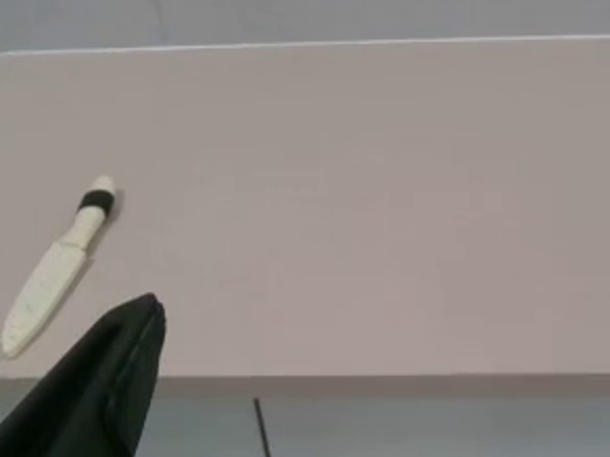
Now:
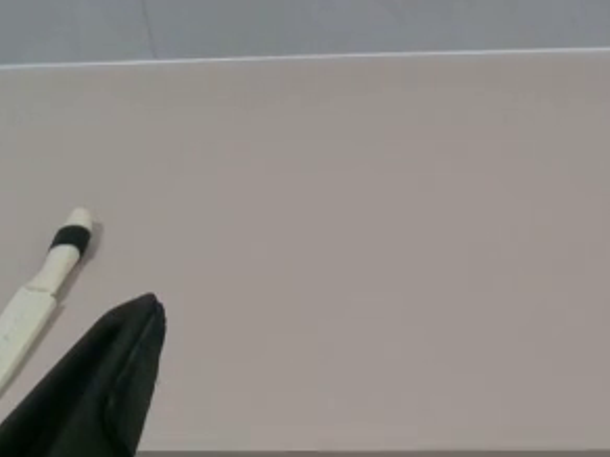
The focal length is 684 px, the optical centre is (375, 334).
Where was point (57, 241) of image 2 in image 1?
[84, 203]
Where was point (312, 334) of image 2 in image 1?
[319, 282]
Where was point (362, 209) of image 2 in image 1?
[364, 177]
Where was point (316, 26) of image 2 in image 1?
[319, 14]
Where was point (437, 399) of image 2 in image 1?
[432, 334]
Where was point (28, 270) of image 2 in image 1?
[59, 227]
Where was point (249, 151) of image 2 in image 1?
[258, 127]
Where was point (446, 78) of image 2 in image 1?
[442, 62]
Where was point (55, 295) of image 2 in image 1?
[85, 249]
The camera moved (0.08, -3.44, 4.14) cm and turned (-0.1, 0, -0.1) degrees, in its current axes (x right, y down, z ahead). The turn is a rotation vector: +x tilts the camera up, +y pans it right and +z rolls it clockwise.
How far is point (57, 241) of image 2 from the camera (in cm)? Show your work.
In image 1: (84, 203)
Lens distortion: small
With the camera's turn undone = (84, 203) rotated by (0.1, 0, 0.1) degrees = (84, 201)
Shift in y = 201 − 241 = -40 px
Pixels from centre = 201 − 334 = -133 px
Depth = (focal length × move down − pixels from centre × move ahead) ÷ shift = (684 × (-3.44) − (-133) × 4.14) ÷ (-40) = (-2352.96 − (-550.62)) ÷ (-40) = -1802.34 ÷ (-40) = 45.1 cm
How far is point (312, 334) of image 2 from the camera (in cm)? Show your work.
In image 1: (319, 282)
Lens distortion: small
With the camera's turn undone = (319, 282) rotated by (0.1, 0, 0.1) degrees = (319, 281)
Shift in y = 281 − 334 = -53 px
Pixels from centre = 281 − 334 = -53 px
Depth = (focal length × move down − pixels from centre × move ahead) ÷ shift = (684 × (-3.44) − (-53) × 4.14) ÷ (-53) = (-2352.96 − (-219.42)) ÷ (-53) = -2133.54 ÷ (-53) = 40.3 cm
